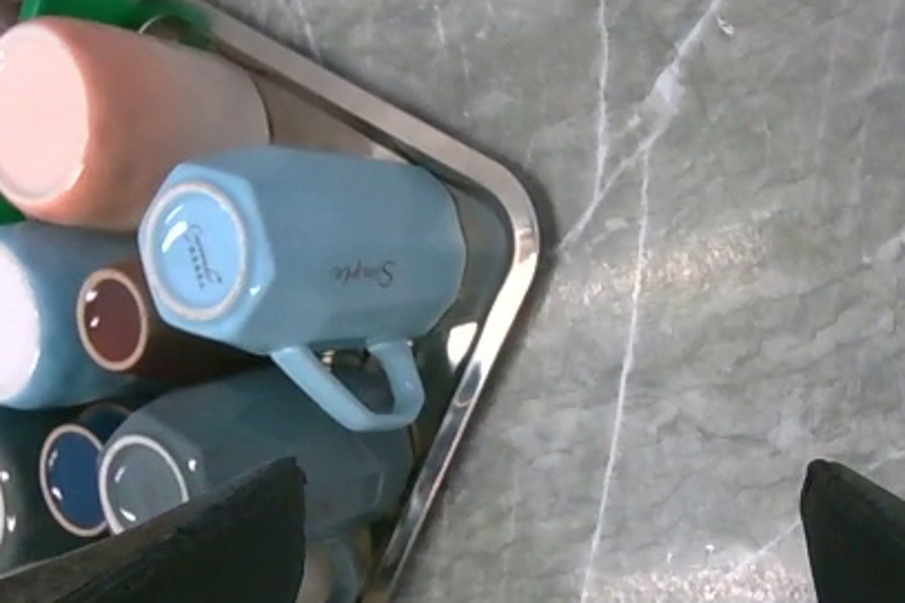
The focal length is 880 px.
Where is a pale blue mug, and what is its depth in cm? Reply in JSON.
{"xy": [285, 256], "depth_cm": 29.0}
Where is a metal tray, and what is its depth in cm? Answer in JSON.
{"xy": [318, 107], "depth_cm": 40.1}
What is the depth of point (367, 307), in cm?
33.1
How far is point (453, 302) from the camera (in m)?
0.384
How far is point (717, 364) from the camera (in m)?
0.342
